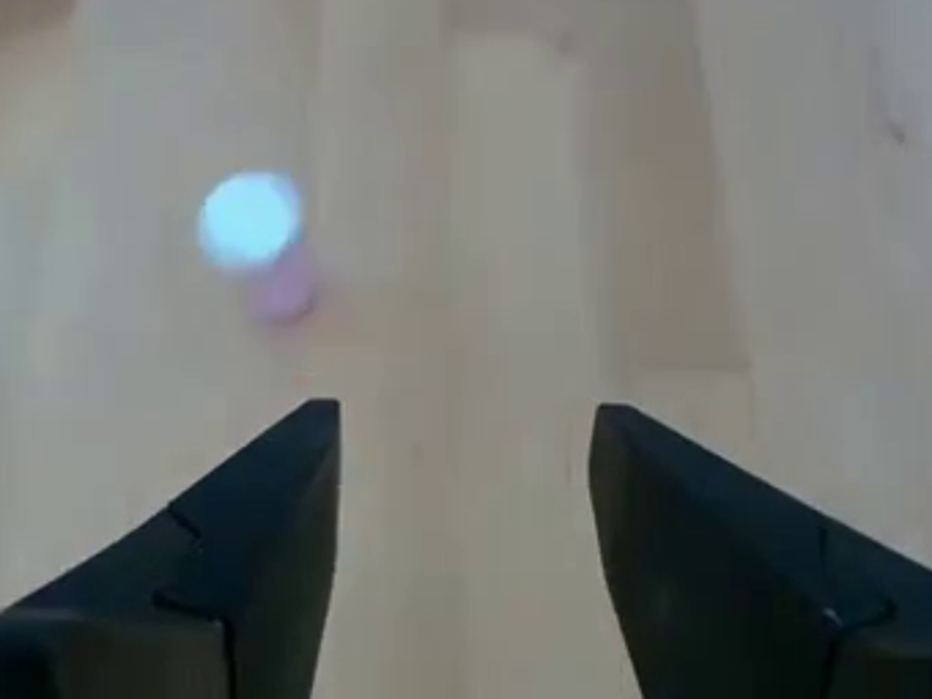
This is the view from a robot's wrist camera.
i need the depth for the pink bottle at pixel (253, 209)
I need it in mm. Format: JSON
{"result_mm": 244}
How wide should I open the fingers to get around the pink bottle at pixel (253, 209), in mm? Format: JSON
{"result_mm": 26}
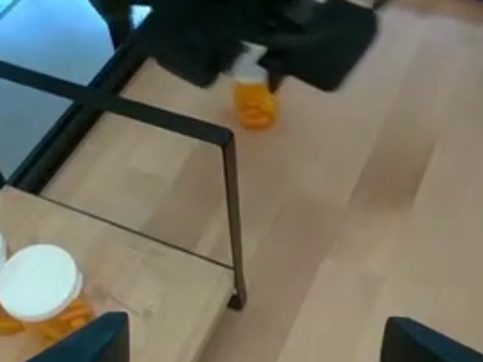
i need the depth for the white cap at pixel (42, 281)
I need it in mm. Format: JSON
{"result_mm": 320}
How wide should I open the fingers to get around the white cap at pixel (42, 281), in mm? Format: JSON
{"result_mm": 46}
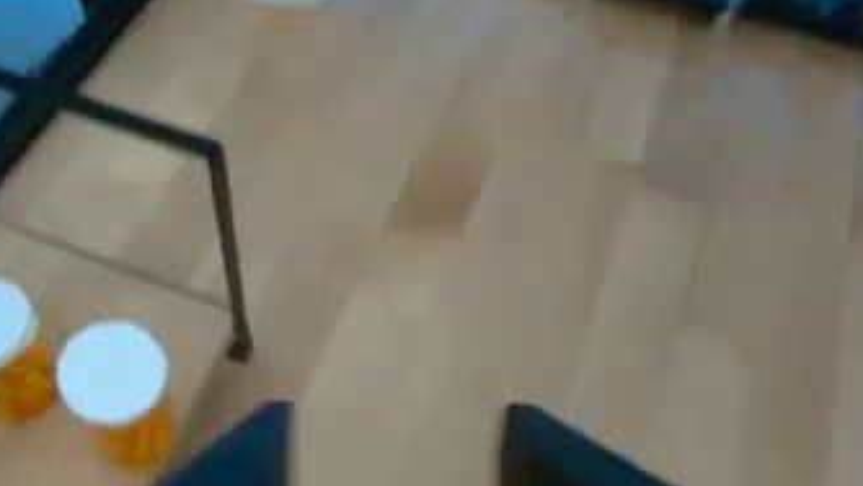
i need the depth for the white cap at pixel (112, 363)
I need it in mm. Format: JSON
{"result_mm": 354}
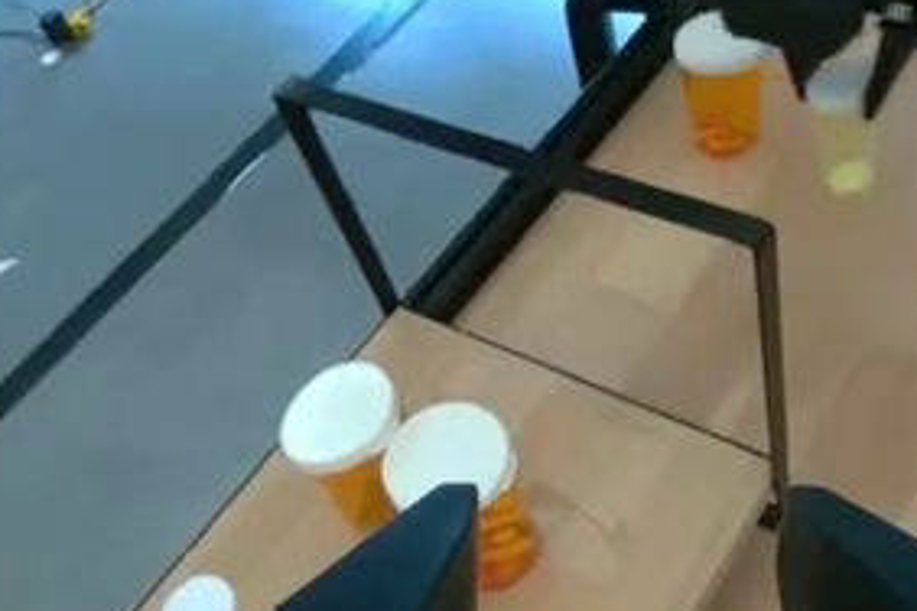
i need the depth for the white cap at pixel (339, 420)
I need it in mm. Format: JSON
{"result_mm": 378}
